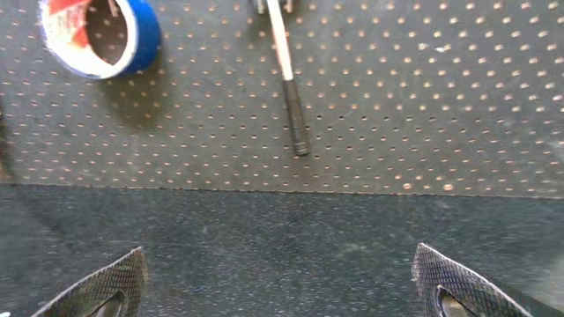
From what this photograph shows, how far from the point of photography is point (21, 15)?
31.1 centimetres

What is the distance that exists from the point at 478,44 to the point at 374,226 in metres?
0.221

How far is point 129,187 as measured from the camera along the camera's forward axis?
0.400m

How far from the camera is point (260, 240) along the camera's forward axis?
311 millimetres

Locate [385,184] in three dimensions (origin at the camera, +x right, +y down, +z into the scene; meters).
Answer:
(0.136, 0.030, 0.372)

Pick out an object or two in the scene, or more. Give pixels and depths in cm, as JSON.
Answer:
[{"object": "pegboard", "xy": [441, 106], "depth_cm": 32.5}, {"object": "tape", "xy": [101, 31], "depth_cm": 31.2}]

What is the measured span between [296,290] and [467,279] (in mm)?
206

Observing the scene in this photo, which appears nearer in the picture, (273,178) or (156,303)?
(156,303)

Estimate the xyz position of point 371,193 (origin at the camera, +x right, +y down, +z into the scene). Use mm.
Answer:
(120, 42, 379)

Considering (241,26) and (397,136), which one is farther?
(397,136)

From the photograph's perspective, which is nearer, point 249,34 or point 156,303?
point 156,303

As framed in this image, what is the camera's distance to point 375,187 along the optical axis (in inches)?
14.75

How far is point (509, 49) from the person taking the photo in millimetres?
296

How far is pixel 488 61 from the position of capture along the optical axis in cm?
30.2

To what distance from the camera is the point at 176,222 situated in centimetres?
33.8

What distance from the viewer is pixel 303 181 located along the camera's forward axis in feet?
1.242

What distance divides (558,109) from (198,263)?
1.388 ft

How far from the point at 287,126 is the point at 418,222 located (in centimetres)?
18.9
